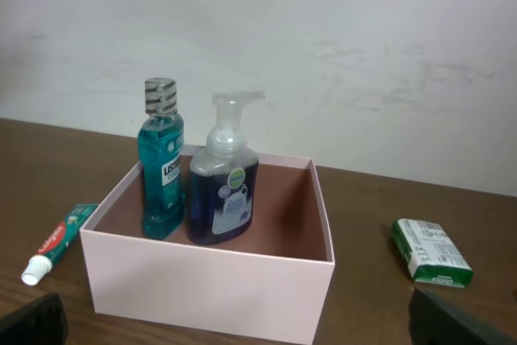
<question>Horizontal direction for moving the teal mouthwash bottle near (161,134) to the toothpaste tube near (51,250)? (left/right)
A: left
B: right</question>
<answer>A</answer>
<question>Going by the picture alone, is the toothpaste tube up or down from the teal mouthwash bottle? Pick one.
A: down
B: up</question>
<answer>A</answer>
